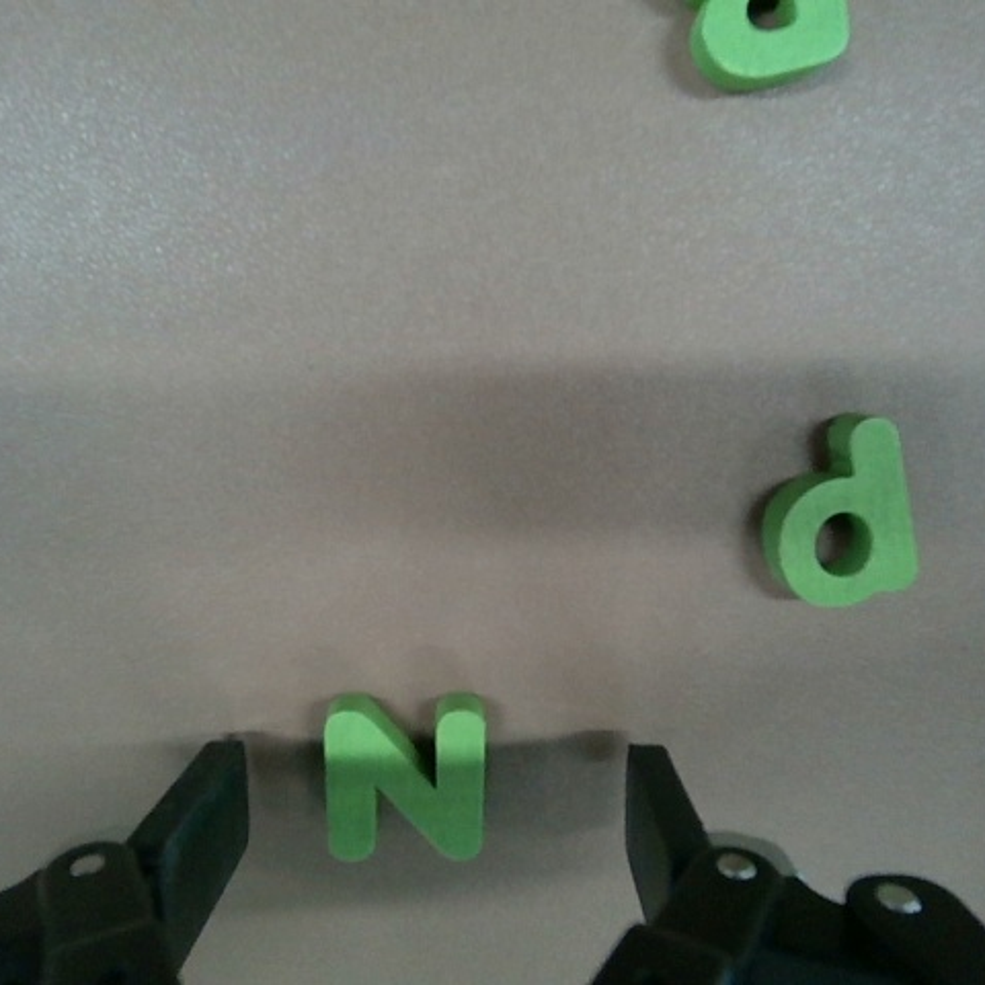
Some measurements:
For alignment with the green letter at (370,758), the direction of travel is left.
